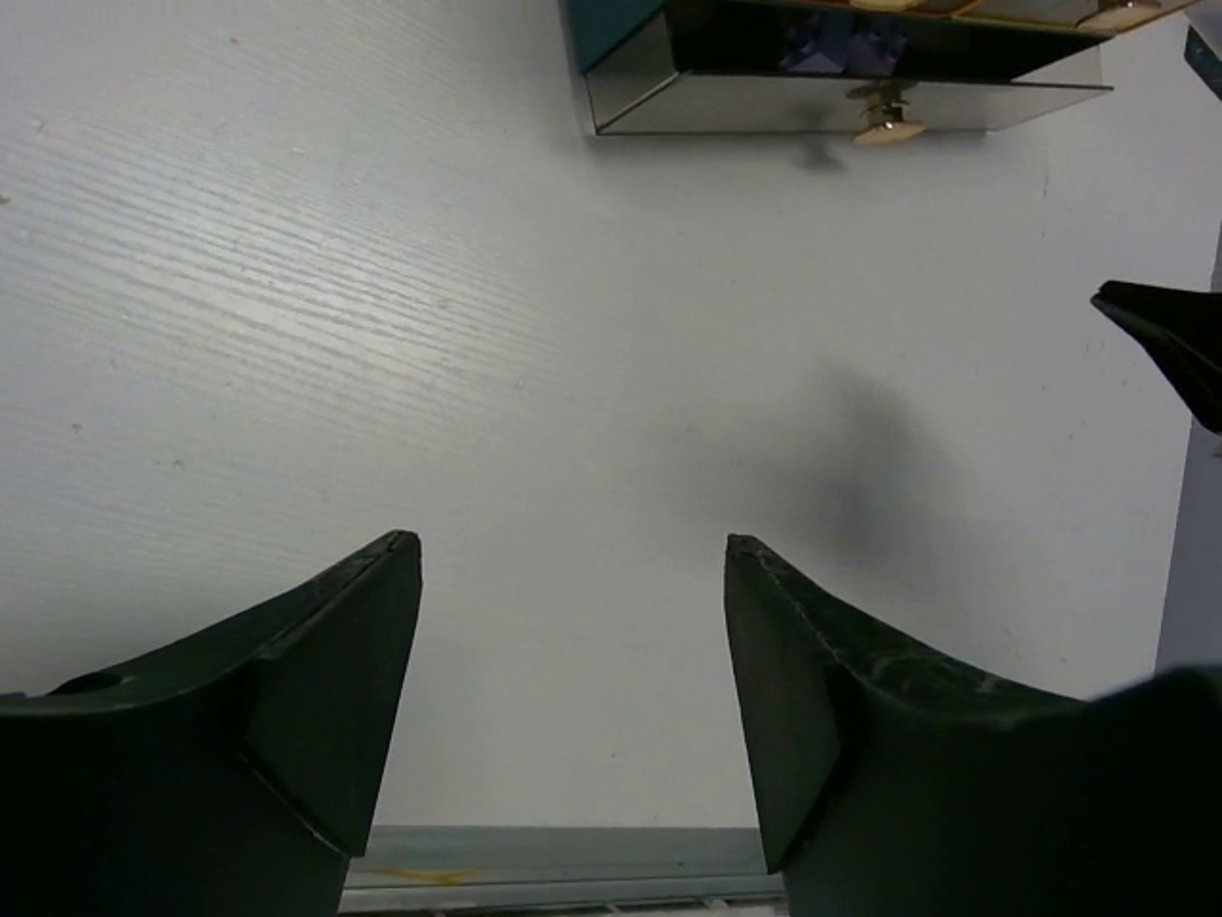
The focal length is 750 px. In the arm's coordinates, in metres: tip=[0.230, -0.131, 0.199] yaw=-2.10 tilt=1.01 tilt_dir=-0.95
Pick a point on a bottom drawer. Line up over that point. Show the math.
Bottom drawer: pixel (841, 86)
Where the gripper would land: (341, 508)
Offset right in the picture ≈ 0.209 m
Offset up in the picture ≈ 0.195 m
Picture right, in the arm's axes = (cos(yaw), sin(yaw)) = (cos(-2.10), sin(-2.10)) = (-0.505, -0.863)
Picture up, in the arm's axes = (-sin(yaw), cos(yaw)) = (0.863, -0.505)
Move = offset right * picture right + offset up * picture up = 0.209 * (-0.505, -0.863) + 0.195 * (0.863, -0.505) = (0.063, -0.279) m
Target = tip + move = (0.230, -0.131) + (0.063, -0.279) = (0.293, -0.410) m
Distance to move = sqrt(0.063^2 + (-0.279)^2) = 0.286 m
Lined up before moving (within 0.02 m)? 0.286 >= 0.02, so no
